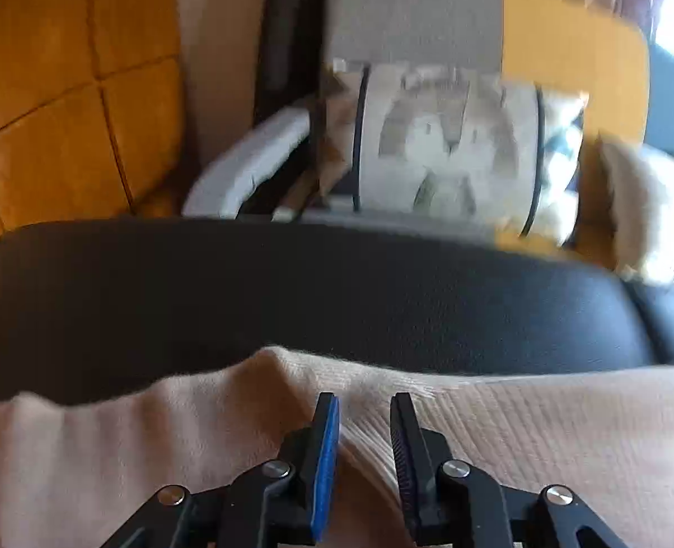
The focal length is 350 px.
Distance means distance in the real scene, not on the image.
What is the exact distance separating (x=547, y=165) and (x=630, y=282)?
15.09 inches

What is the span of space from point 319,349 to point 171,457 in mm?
96

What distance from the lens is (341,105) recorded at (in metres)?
0.592

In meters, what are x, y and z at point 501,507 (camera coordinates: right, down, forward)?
(0.035, 0.049, 0.055)

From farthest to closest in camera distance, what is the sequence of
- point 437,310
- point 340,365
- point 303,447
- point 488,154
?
point 488,154 > point 437,310 > point 340,365 > point 303,447

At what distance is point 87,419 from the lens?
13.8 cm

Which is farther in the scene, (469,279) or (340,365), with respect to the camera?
(469,279)

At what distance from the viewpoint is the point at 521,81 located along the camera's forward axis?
51.6cm

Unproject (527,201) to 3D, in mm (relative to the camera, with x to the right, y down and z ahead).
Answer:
(337, -137, 543)

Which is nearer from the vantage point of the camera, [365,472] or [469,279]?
[365,472]

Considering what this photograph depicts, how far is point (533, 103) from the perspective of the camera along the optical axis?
0.501 m

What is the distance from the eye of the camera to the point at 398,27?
0.584 meters

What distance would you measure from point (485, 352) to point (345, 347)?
7.8 centimetres

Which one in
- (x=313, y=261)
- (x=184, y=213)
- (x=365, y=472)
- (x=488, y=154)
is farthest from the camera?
(x=488, y=154)

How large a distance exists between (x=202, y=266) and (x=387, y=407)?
0.179 m

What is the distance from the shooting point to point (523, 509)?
0.059 meters

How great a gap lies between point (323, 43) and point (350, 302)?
2.247ft

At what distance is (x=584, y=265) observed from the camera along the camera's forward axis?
0.229 m

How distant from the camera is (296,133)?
0.581m

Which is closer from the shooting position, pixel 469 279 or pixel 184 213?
pixel 469 279

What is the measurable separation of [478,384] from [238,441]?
0.349 ft

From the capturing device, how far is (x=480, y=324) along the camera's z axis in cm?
19.1

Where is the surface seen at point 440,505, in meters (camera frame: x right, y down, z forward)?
(0.024, 0.054, 0.065)
